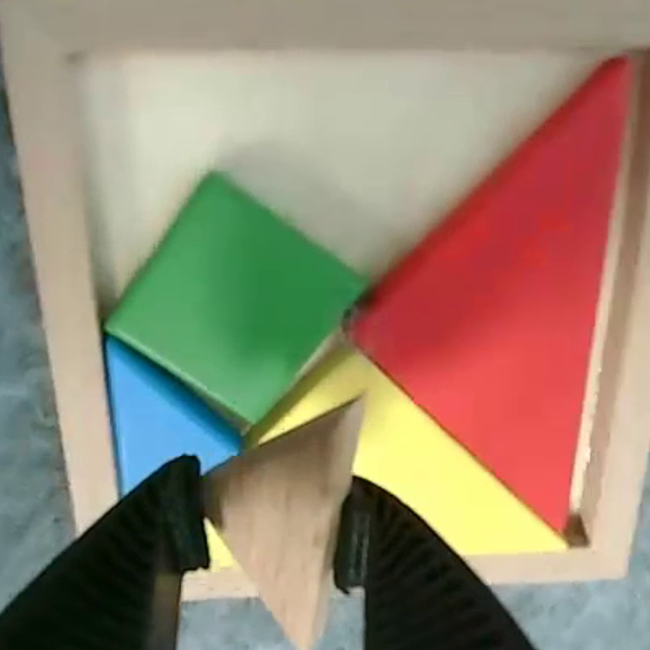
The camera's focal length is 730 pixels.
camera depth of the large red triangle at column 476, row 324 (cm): 14.1
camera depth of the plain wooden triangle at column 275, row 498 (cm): 11.2
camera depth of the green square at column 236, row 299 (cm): 13.5
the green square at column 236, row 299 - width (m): 0.035
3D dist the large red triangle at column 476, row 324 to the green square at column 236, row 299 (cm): 4.6
